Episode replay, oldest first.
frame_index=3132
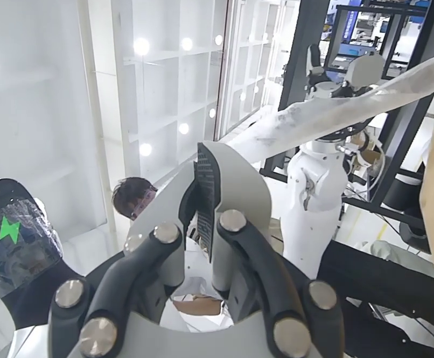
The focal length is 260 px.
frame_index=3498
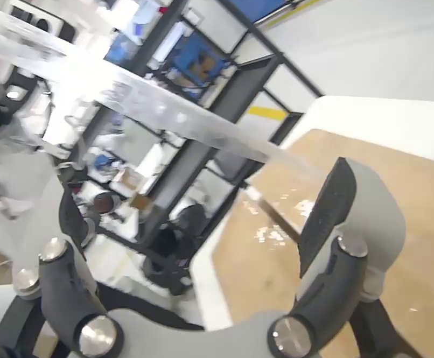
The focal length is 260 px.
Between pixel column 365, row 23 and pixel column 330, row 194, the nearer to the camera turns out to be pixel column 330, row 194.
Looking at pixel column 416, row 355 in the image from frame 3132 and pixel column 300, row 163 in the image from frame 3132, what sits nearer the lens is pixel column 300, row 163 in the image from frame 3132.
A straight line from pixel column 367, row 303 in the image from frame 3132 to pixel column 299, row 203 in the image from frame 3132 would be 73.0 centimetres long.
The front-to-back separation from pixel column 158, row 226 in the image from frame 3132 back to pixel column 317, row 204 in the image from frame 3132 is 39.5 centimetres.
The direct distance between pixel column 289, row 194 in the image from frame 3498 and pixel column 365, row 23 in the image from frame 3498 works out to 218.9 centimetres.
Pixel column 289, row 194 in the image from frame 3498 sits 28.9 centimetres from the camera.
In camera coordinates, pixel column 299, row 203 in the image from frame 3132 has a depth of 50.2 centimetres.
